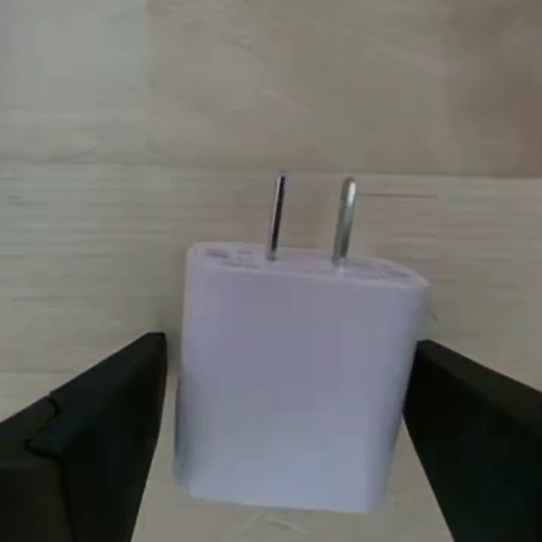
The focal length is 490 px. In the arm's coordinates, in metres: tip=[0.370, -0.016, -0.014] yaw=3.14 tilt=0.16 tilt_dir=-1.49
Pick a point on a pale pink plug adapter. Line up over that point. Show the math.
Pale pink plug adapter: pixel (298, 372)
Spot straight below the gripper: (288, 353)
Error right in the image: about 0.000 m
Error up in the image: about 0.006 m (measured parallel to the ground, though from here the point appears below the landing spot)
Image right, in the arm's axes = (cos(yaw), sin(yaw)) = (cos(3.14), sin(3.14)) = (-1.000, 0.002)
Image up, in the arm's axes = (-sin(yaw), cos(yaw)) = (-0.002, -1.000)
Move = error right * image right + error up * image up = 0.000 * (-1.000, 0.002) + 0.006 * (-0.002, -1.000) = (0.000, -0.006) m
Goal = tip + move = (0.370, -0.016) + (0.000, -0.006) = (0.370, -0.022) m
Length of the move = sqrt(0.000^2 + (-0.006)^2) = 0.006 m
Lined up before the move (within 0.02 m)? 0.006 < 0.02, so yes
